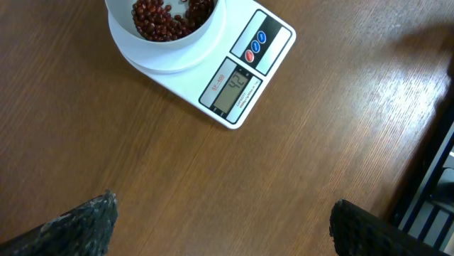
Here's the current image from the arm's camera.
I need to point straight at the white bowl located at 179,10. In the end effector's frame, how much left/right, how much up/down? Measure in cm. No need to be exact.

6 cm to the left, then 8 cm up

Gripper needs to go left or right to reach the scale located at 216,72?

left

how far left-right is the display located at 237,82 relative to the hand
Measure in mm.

13 mm to the right

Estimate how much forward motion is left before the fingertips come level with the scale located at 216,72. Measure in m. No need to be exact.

0.22 m

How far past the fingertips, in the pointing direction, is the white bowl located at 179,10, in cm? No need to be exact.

24 cm

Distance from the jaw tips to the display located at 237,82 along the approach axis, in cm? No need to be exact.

22 cm

